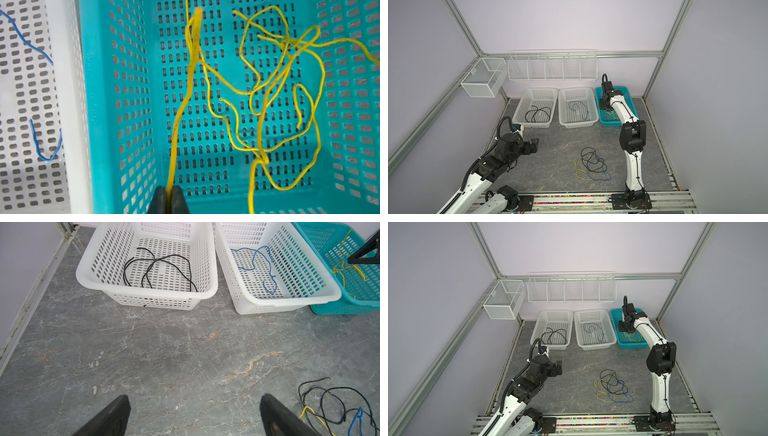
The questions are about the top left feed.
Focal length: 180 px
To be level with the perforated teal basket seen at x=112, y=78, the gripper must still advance 0.06 meters.
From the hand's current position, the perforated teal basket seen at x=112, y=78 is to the left.
